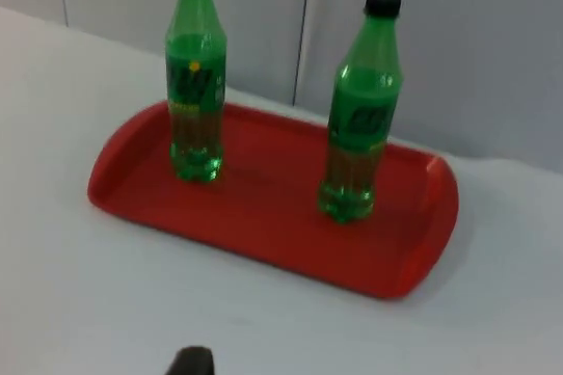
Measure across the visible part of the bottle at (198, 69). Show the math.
Actual span ~ 5.8 cm
Edges: (166, 69), (224, 69)
Span in the image = 224 - 166 = 58 px
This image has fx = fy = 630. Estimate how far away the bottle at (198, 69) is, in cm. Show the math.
Distance = focal length * actual span / span in the image = 630 * 5.8 / 58 = 63.0 cm
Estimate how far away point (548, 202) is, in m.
0.718
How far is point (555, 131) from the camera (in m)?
0.737
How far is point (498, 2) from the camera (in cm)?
68.7
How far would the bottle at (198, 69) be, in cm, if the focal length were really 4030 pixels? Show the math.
Distance = focal length * actual span / span in the image = 4030 * 5.8 / 58 = 403.0 cm
